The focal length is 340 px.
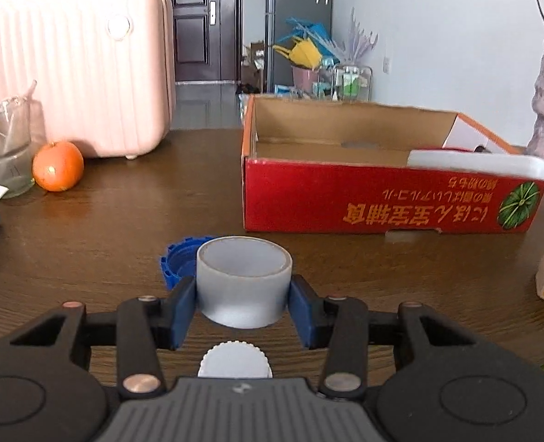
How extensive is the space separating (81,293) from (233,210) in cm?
16.0

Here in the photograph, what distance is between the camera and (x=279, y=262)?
0.469 feet

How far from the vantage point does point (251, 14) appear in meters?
3.846

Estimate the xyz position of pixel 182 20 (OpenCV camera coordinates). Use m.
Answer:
(-1.121, -2.582, 3.798)

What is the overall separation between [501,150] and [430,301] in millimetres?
256

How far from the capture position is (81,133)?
0.372m

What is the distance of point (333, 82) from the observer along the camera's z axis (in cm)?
183.5

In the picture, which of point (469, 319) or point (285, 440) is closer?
point (285, 440)

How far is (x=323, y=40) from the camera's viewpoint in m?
2.130

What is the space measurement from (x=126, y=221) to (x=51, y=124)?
0.194 m

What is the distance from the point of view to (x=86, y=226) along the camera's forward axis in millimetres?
289

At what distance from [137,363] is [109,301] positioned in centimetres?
17.5

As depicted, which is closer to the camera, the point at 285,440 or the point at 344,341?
the point at 285,440

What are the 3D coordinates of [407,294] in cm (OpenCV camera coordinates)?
(10.2, 5.6, 24.1)

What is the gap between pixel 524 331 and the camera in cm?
20.1

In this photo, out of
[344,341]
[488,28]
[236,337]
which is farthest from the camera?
[488,28]

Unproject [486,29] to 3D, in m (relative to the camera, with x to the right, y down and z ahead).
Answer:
(0.716, -0.597, 0.828)

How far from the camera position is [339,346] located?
7.8 cm

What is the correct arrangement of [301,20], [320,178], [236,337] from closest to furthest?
[236,337], [320,178], [301,20]

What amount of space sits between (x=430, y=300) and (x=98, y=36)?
1.368 feet

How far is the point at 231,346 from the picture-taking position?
17.9 centimetres

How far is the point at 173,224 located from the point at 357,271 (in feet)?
0.541

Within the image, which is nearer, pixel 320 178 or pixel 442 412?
pixel 442 412
